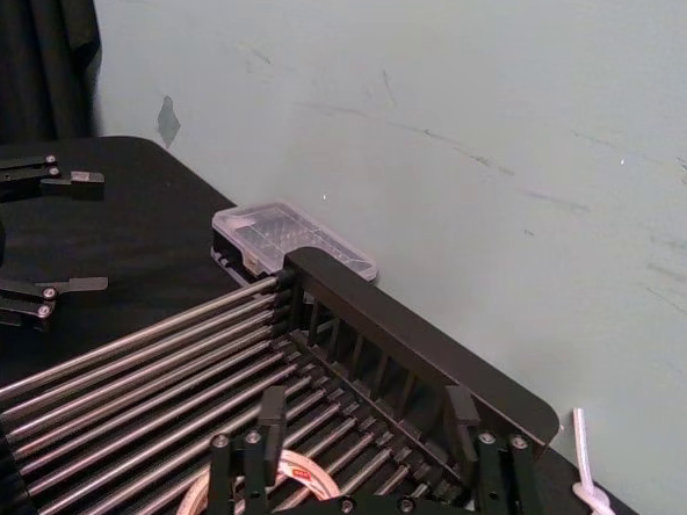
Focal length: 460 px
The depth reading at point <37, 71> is 761 mm.
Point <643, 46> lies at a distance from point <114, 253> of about 462 mm.
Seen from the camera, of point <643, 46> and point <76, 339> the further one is point <76, 339>.
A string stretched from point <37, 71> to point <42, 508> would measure 766 mm.
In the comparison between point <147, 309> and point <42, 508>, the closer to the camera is point <42, 508>.
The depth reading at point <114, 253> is 461 mm.
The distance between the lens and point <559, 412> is 336 mm.
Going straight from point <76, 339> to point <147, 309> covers 60 mm.
